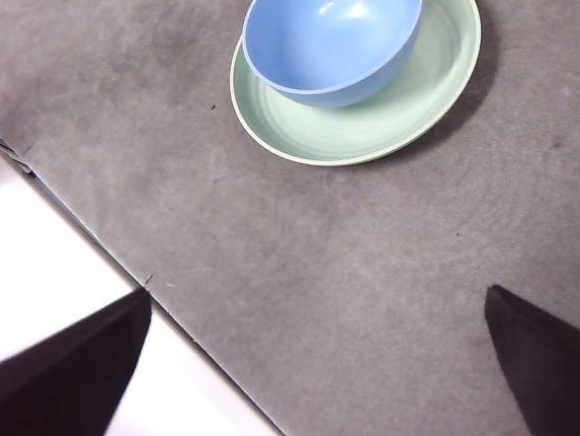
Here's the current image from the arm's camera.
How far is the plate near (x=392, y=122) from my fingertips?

It measures 24.0 cm.

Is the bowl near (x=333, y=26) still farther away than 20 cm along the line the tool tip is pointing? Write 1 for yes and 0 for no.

1

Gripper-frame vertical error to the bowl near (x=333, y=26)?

You'd move 6.2 cm up.

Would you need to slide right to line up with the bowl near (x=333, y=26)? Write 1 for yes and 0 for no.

1

